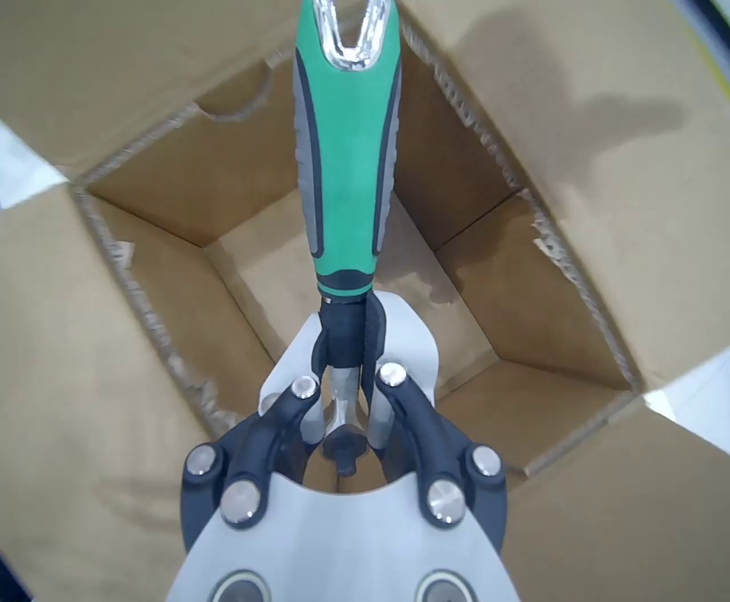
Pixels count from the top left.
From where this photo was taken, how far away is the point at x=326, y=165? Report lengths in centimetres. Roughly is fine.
8

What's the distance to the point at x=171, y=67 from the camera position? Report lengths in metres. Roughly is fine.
0.13

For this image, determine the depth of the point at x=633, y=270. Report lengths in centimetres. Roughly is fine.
15

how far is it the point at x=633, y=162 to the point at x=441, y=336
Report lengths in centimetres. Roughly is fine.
22

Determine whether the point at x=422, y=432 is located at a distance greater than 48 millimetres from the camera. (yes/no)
Yes

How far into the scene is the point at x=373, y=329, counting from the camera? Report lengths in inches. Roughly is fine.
4

